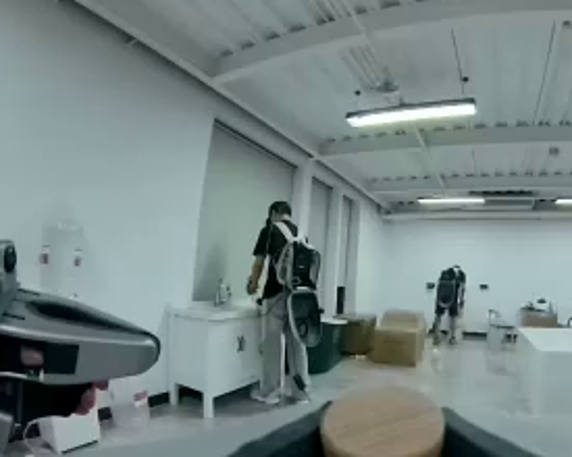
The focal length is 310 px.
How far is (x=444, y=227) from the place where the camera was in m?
5.314

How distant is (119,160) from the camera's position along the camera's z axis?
2332 millimetres

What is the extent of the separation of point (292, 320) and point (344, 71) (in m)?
2.262

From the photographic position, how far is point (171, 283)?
2.674 meters

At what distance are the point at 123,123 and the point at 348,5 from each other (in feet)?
5.858

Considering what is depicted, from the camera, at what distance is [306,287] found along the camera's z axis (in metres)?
2.614

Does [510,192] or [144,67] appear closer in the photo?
[144,67]

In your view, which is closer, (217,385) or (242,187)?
(217,385)

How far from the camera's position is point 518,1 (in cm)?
131.3

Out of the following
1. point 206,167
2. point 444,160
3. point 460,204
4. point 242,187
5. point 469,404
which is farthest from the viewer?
point 460,204

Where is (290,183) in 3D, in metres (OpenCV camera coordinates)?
(0.048, -0.620, 4.391)

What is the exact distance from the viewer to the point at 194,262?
9.462 ft

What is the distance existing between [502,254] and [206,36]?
17.633ft

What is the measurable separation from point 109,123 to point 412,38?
233.4cm

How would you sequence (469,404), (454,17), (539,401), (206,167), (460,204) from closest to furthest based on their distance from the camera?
(454,17)
(539,401)
(469,404)
(206,167)
(460,204)

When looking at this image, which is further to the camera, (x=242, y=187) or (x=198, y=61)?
(x=242, y=187)

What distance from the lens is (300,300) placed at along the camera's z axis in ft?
8.473

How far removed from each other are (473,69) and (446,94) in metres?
0.462

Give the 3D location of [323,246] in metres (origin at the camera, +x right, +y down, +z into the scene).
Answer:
(0.605, 0.287, 5.139)

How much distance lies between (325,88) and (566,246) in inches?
188.51

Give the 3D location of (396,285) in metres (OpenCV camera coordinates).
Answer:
(2.112, 1.123, 5.739)

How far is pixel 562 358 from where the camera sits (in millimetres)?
1750

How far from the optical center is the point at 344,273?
551.3 cm
